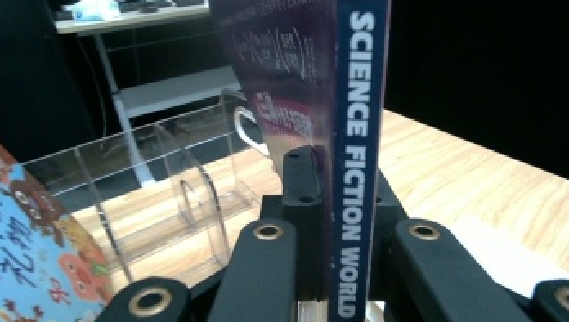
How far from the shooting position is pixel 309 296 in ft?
0.269

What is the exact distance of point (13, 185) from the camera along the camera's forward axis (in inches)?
10.95

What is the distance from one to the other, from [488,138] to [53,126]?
177.9 cm

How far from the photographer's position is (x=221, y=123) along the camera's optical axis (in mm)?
414

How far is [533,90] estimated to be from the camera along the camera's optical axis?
114.3 centimetres

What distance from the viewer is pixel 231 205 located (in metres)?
0.444

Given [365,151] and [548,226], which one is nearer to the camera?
[365,151]

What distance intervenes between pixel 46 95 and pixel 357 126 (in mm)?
1701

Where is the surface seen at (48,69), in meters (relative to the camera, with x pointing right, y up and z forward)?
(-0.910, 0.353, 1.368)

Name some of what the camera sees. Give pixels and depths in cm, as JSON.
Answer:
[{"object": "magazine", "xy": [352, 162], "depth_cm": 6.1}]

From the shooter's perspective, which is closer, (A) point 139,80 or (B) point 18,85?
(B) point 18,85

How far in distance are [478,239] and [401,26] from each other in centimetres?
130.3

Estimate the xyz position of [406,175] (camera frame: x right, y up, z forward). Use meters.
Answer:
(0.165, -0.020, 0.478)

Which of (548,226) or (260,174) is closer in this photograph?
(548,226)

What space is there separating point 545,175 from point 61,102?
1.609 meters

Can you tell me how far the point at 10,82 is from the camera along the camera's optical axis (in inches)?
56.19

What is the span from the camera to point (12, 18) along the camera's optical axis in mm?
1286

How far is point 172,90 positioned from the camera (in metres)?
1.856
